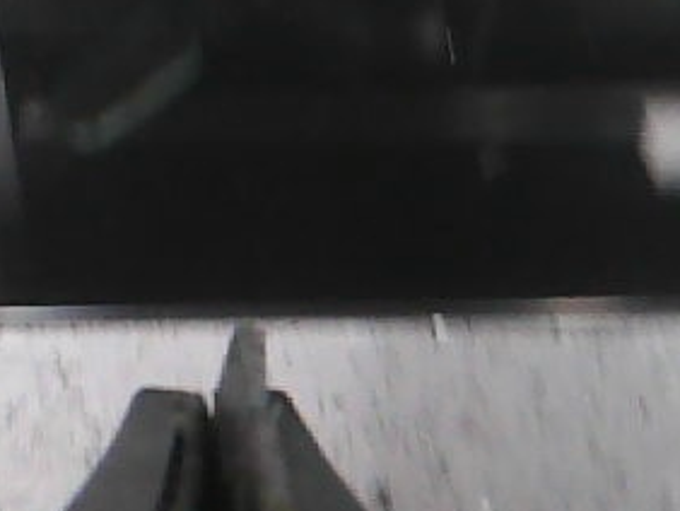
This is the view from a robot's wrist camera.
Range to the spot at pixel 210,42? No need to be exact. Say it as you would aloud. -> thirty-three centimetres
Compute the depth of the spot at pixel 524,244 in camera coordinates. No need to be exact. Say it as you would aloud. -> thirty-one centimetres
how far away is the spot at pixel 251,476 from the camera in this shot
No need to be exact. Say it as you would aloud. -> eleven centimetres
Guess how far the spot at pixel 186,425 is from the lens. No need to be exact. Say it as you would aloud. -> twelve centimetres
What's the straight distance from the spot at pixel 408,104 over to the spot at pixel 251,476? No need to be exact. Say it as you would aloud. -> twenty-three centimetres
distance camera the spot at pixel 408,104
No need to be exact. Say it as you would aloud. -> thirty-three centimetres
Depth comparison between the spot at pixel 90,483 and the spot at pixel 372,184: which is farther? -> the spot at pixel 372,184
